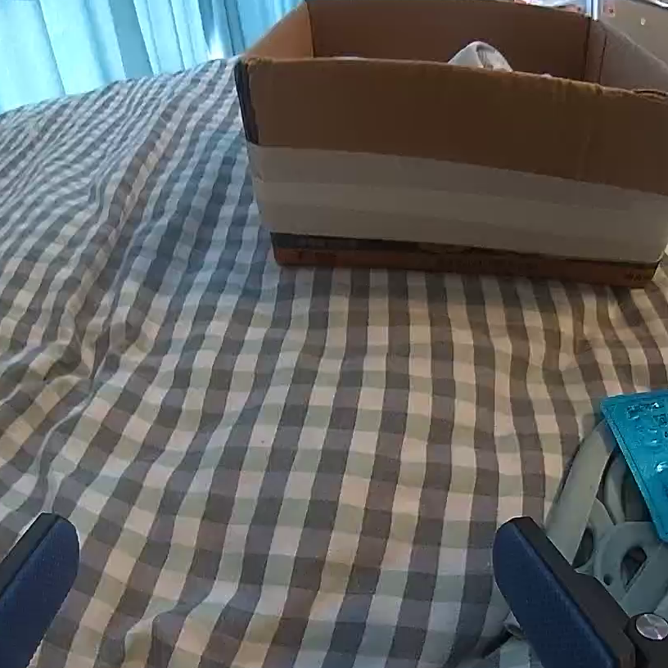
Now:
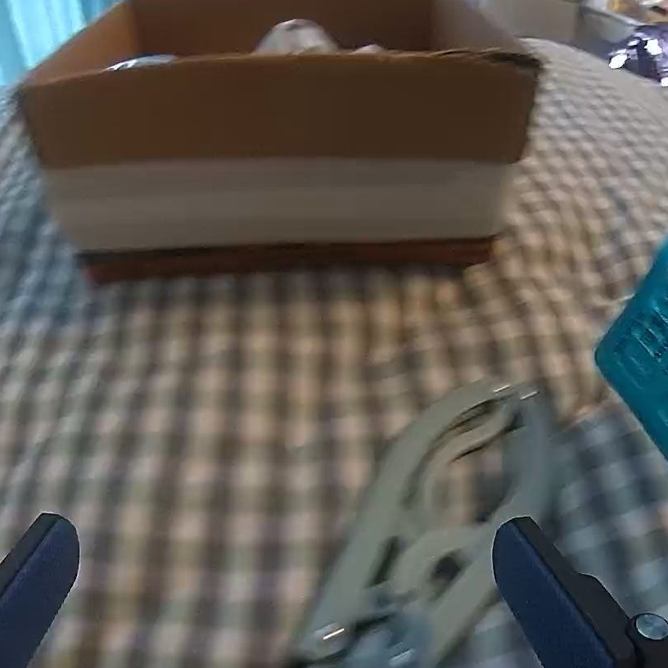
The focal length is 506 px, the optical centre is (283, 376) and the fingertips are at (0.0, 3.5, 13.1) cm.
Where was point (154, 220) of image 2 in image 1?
[360, 210]
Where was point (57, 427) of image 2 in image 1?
[256, 398]
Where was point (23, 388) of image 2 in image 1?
[214, 357]
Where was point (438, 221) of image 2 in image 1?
[611, 244]
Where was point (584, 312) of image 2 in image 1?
out of view
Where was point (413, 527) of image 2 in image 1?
[605, 519]
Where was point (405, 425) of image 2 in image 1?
[589, 429]
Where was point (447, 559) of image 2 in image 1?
[634, 549]
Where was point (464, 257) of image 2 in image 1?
[630, 280]
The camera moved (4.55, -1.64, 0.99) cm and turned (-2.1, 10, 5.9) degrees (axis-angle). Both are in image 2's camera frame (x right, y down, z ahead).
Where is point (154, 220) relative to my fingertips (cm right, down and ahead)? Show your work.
Match in image 1: (360, 210)
Lens distortion: too large to triangulate
Depth by eye ≈ 21.0 cm
Right of the camera ≈ -5.7 cm
Down from the camera ≈ -6.9 cm
From the fingertips = (right, down, depth) − fingertips = (-5.7, -6.9, 21.0) − (0.0, 3.5, 13.1) = (-5.7, -10.4, 7.9) cm
Between the fingers? no
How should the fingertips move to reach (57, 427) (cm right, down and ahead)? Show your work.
Match in image 1: (256, 398)
Lens distortion: too large to triangulate
Depth by eye ≈ 18.7 cm
Right of the camera ≈ -9.0 cm
Down from the camera ≈ 2.0 cm
From the fingertips = (right, down, depth) − fingertips = (-9.0, 2.0, 18.7) − (0.0, 3.5, 13.1) = (-9.0, -1.5, 5.6) cm
Between the fingers? no
